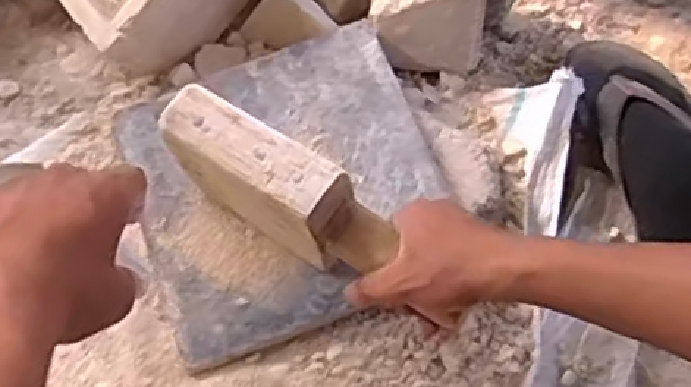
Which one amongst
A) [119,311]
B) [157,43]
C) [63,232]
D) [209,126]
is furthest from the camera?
[157,43]

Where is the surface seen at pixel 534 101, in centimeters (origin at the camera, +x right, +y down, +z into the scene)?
(17.0, -8.2, 77.1)

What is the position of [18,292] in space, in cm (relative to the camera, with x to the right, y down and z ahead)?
(-12.5, 3.8, 33.9)

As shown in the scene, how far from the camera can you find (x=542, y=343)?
0.711 metres

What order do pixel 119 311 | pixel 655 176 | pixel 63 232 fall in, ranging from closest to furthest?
1. pixel 63 232
2. pixel 119 311
3. pixel 655 176

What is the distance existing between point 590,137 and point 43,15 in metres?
0.554

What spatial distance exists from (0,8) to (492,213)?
540 millimetres

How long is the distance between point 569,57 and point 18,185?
0.569m

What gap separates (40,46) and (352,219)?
427mm

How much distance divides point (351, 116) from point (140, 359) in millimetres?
262

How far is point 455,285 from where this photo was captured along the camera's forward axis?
0.549m

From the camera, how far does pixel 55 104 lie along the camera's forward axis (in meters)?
0.828

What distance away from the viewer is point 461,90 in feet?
2.683

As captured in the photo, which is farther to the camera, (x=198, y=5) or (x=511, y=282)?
(x=198, y=5)

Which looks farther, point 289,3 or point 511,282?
point 289,3

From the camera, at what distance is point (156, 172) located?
0.730m

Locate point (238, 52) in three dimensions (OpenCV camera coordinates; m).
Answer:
(-0.101, -0.134, 0.826)

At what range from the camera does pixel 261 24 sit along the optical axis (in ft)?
2.692

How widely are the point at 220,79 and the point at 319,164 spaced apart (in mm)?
210

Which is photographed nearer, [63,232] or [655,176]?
[63,232]

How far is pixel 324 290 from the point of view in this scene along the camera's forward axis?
2.231 feet

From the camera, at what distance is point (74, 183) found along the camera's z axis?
0.403 metres

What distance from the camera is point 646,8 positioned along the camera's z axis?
867 millimetres
